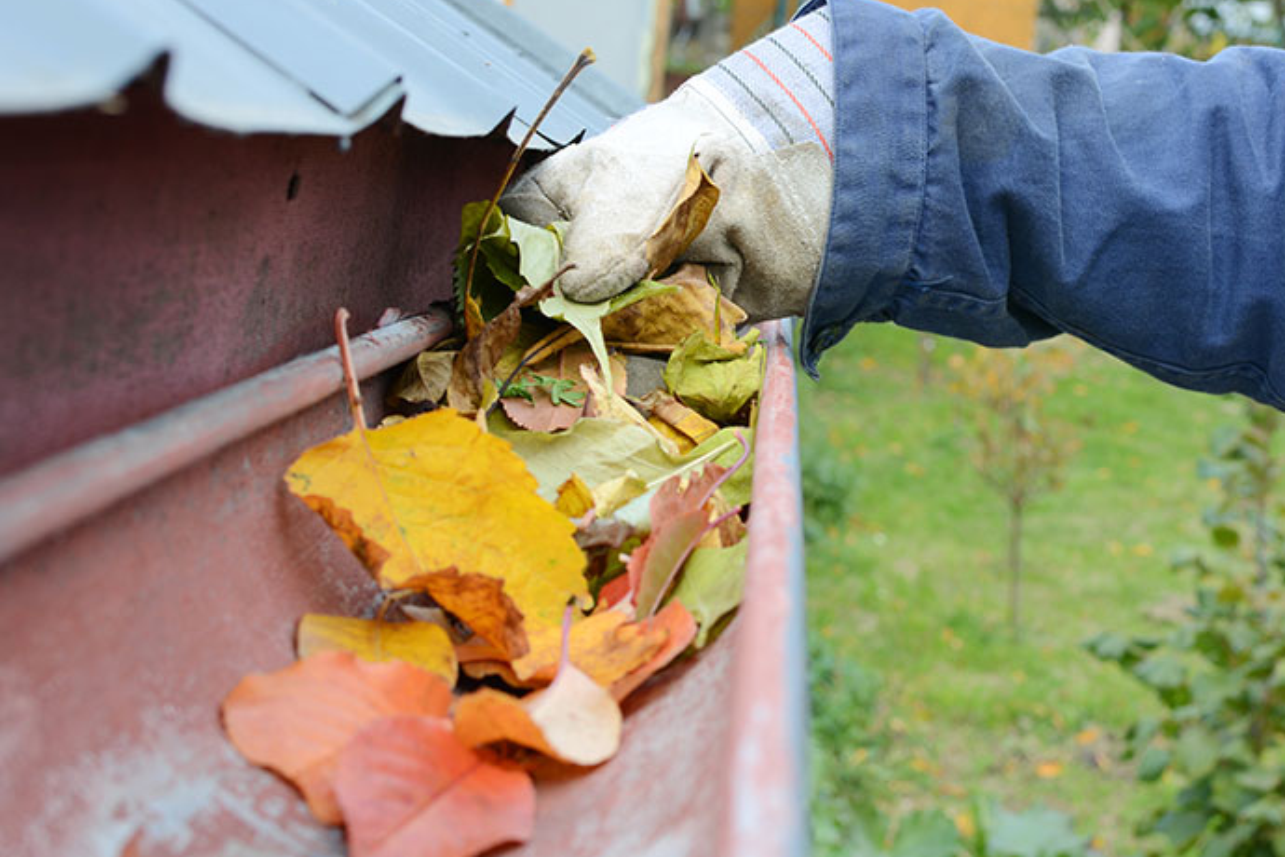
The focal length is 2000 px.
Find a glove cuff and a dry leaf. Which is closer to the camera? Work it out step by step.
Glove cuff: at (777, 86), depth ≈ 89.5 cm
Dry leaf: at (449, 522), depth ≈ 61.6 cm
Comparison: 61.6 < 89.5
Answer: dry leaf
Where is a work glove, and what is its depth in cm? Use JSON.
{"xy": [736, 151], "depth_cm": 87.7}
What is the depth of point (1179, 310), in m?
0.952
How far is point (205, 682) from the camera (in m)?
0.551
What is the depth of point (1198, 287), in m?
0.946
